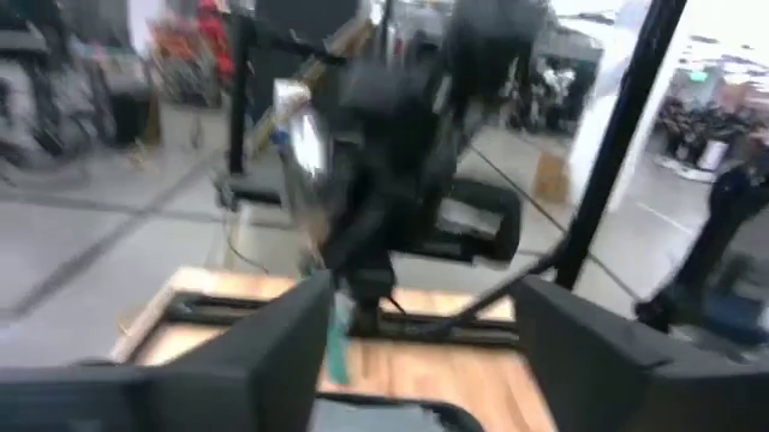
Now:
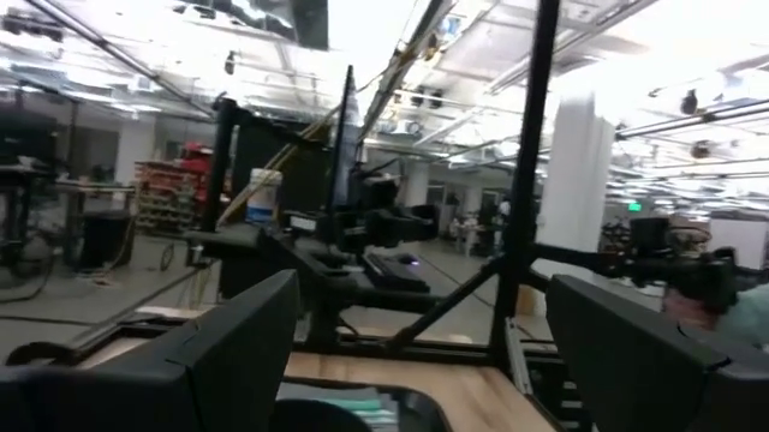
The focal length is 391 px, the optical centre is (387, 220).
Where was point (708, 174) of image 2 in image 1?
out of view
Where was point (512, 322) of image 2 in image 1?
hidden
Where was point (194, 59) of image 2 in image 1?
out of view
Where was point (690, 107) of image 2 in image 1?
out of view
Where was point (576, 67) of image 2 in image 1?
out of view
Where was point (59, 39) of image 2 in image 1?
out of view
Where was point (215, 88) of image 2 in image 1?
out of view
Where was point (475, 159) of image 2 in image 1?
hidden
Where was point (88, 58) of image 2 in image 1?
out of view
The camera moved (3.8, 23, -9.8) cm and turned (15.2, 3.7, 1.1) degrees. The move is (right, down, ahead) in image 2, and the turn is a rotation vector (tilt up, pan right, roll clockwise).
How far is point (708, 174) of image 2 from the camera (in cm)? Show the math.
Match in image 1: out of view, so can't triangulate
Depth by eye ≈ 408.1 cm
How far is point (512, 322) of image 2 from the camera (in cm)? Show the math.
Match in image 1: hidden, so can't triangulate
Depth by eye ≈ 76.9 cm
